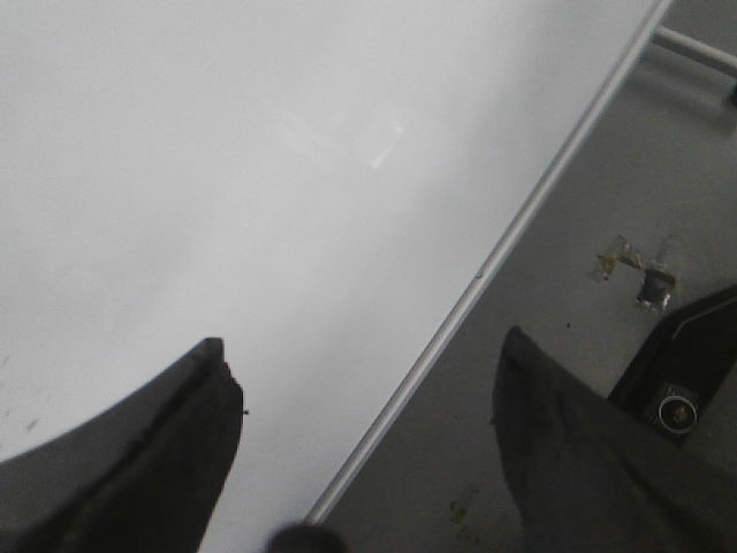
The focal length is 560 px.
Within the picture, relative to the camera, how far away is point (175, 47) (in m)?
0.27

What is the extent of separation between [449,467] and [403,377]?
737mm

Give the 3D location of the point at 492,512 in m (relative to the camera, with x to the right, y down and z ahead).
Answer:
(0.226, 0.479, 1.045)

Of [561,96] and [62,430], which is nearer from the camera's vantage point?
[62,430]

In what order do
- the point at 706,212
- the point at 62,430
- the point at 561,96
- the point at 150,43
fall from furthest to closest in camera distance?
the point at 706,212 > the point at 561,96 > the point at 62,430 > the point at 150,43

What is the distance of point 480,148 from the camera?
1.288 ft

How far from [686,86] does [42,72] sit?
1.21m

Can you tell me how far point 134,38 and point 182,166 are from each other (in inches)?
2.43

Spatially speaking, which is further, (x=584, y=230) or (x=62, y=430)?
(x=584, y=230)

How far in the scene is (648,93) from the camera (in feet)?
3.78

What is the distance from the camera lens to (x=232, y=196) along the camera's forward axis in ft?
1.00

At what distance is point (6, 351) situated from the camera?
267mm

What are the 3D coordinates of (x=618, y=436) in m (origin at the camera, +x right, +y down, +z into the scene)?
(0.035, 0.026, 0.079)

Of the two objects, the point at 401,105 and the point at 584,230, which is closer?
the point at 401,105

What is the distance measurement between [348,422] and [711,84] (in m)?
1.09

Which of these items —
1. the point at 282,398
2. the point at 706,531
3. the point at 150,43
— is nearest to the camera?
the point at 706,531

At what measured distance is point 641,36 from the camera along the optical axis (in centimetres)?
44.1

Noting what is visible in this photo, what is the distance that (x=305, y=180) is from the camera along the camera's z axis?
1.071ft

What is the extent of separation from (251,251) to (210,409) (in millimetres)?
228

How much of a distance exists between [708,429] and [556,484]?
84.8 centimetres

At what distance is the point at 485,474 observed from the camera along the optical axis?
106.3 centimetres

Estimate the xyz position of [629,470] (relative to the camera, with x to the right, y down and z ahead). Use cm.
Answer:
(3.3, 2.8, 7.1)

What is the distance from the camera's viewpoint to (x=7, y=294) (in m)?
0.26
